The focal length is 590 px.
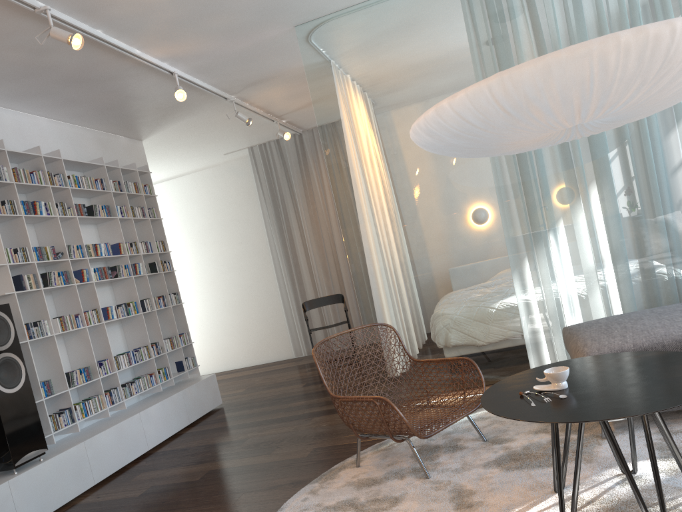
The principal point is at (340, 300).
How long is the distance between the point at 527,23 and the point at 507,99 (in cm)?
196

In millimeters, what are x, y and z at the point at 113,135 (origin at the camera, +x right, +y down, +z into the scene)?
(-2169, -1575, 5616)

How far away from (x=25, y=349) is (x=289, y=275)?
3902mm

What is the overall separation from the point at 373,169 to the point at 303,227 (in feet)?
10.9

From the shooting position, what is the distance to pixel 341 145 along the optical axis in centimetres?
413

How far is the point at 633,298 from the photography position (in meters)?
3.77

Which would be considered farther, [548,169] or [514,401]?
[548,169]

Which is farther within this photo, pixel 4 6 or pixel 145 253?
pixel 145 253

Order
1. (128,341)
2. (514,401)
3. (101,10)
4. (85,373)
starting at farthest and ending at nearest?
(128,341), (85,373), (101,10), (514,401)

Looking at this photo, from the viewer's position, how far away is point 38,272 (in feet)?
14.3

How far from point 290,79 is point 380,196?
5.91 ft

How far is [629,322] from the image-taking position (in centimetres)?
321

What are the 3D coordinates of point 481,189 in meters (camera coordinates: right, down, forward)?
(0.94, -0.74, 3.92)

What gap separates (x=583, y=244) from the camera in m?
3.81

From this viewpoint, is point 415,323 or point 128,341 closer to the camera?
point 415,323

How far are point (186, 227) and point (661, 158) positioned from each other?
20.1 feet

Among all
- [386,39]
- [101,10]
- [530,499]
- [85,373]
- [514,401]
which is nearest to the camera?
[514,401]

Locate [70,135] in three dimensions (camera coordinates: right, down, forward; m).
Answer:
(-2.31, -1.40, 5.03)

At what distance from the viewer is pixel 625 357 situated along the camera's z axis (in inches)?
94.9

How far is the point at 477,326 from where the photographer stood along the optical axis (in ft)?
13.3

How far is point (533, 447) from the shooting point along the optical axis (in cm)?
290

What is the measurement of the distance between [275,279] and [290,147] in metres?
1.75

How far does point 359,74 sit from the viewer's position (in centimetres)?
404
